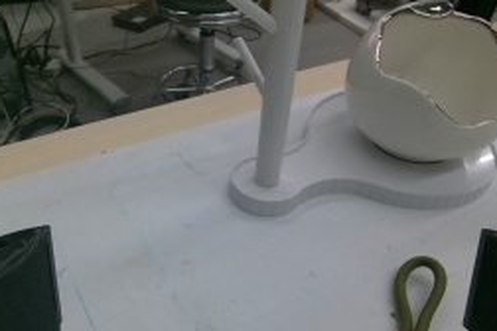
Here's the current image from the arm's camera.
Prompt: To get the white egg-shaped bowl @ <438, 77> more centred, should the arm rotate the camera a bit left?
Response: No

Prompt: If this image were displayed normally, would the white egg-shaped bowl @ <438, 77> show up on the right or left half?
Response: Right

